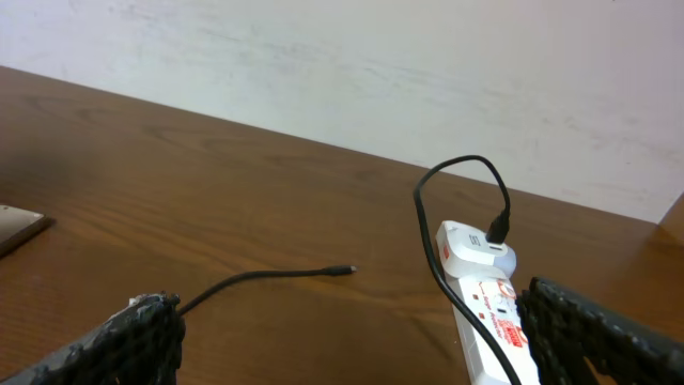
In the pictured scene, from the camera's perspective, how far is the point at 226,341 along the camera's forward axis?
25.8 cm

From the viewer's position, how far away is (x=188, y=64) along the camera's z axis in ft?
1.92

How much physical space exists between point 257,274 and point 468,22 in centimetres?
46.4

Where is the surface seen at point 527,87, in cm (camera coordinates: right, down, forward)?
(29.8, -16.4, 54.4)

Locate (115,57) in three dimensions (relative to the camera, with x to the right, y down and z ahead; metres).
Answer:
(-0.385, -0.231, 0.594)

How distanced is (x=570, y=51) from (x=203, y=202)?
560 mm

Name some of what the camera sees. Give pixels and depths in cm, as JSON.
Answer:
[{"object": "pale wall", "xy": [428, 63], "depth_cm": 54.5}, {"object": "charger", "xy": [340, 271], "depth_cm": 34.2}, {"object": "phone", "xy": [16, 228], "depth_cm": 30.4}, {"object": "socket", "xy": [490, 309], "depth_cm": 30.7}]

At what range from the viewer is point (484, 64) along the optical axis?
1.759 ft

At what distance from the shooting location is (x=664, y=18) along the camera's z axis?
0.48 metres

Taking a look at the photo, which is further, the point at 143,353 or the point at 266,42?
the point at 266,42

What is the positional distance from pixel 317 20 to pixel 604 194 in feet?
1.90

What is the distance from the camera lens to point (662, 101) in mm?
530

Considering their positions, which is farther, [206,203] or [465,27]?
[465,27]

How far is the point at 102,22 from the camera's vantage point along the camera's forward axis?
568 mm

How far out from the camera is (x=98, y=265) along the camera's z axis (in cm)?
29.4

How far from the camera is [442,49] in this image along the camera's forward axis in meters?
0.53

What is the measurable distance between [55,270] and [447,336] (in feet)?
1.09
